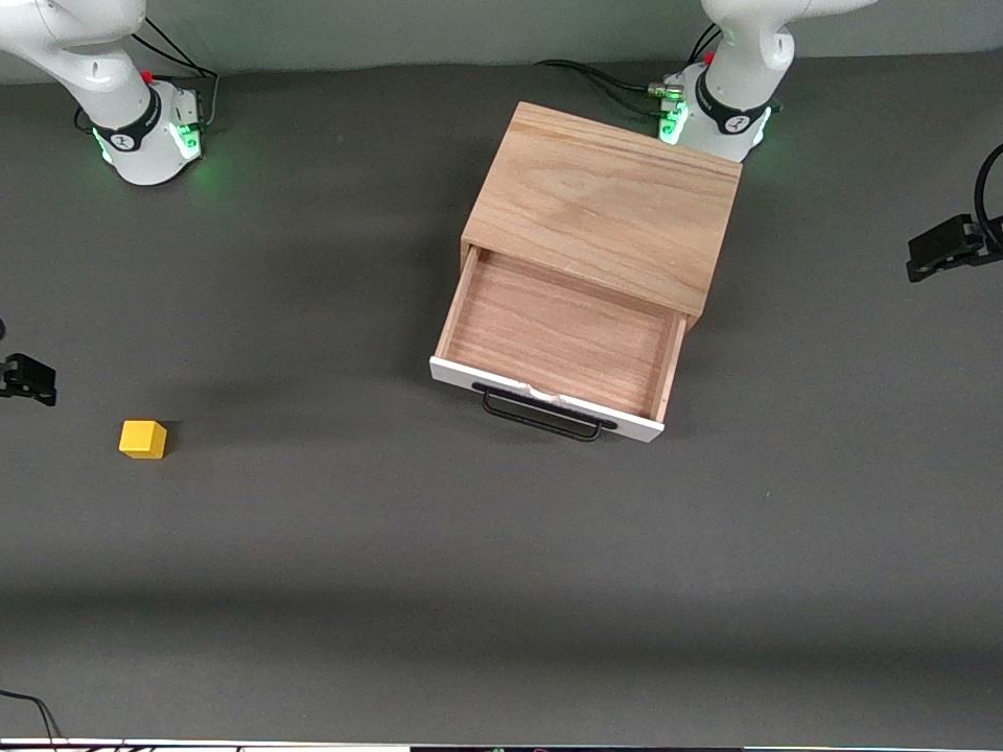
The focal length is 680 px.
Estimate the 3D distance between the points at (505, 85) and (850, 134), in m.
0.636
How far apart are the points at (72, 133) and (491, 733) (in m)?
1.281
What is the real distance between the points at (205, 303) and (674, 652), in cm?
91.4
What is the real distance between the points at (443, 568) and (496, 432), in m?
0.225
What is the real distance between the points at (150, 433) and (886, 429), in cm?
113.3
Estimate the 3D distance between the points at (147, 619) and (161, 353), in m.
0.423
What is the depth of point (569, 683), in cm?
94.9
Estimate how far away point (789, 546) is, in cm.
99.4
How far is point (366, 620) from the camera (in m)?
0.986
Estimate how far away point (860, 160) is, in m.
1.223
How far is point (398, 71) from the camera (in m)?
1.324
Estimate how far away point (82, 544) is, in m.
1.033
